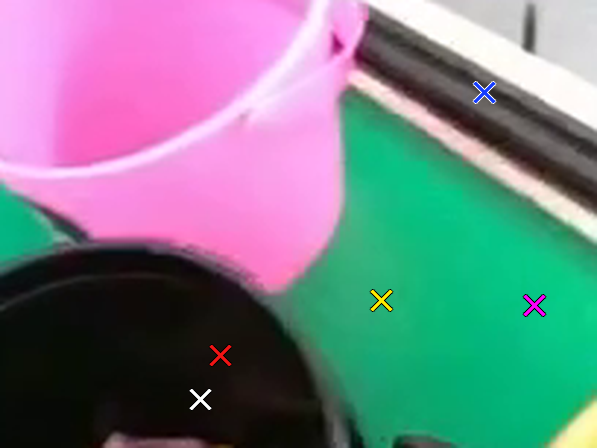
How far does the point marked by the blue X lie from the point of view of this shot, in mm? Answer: 408 millimeters
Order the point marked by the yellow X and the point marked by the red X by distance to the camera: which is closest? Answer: The point marked by the red X
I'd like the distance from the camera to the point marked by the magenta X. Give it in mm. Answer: 363 millimeters
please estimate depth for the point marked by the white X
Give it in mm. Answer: 317 millimeters
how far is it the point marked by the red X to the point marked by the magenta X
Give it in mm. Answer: 127 millimeters
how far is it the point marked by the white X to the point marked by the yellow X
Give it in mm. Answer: 92 millimeters
